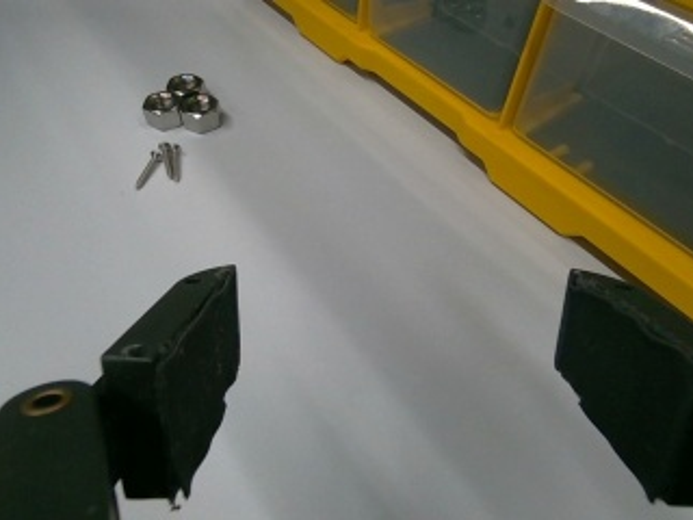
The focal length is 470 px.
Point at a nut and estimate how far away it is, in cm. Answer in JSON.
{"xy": [202, 113], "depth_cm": 26.4}
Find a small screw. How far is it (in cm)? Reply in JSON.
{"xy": [157, 157], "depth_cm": 25.5}
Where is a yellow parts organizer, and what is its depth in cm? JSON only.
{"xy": [624, 105], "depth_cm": 19.6}
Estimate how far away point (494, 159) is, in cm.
24.7
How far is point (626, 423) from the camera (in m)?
0.079
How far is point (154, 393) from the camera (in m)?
0.063
